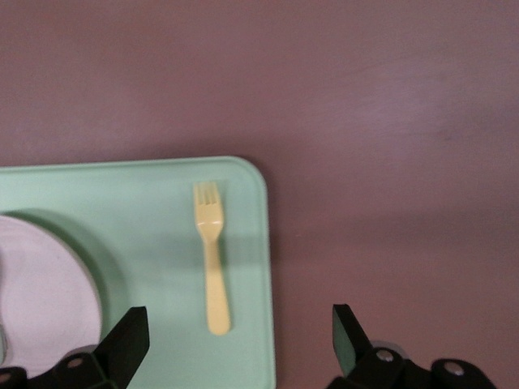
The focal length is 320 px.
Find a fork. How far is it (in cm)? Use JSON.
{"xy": [208, 203], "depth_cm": 29.4}
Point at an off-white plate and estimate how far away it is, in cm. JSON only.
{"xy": [49, 299], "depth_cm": 32.5}
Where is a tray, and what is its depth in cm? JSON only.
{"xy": [123, 214], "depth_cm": 30.6}
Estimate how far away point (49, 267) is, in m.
0.319
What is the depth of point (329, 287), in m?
0.305
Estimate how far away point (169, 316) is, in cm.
32.2
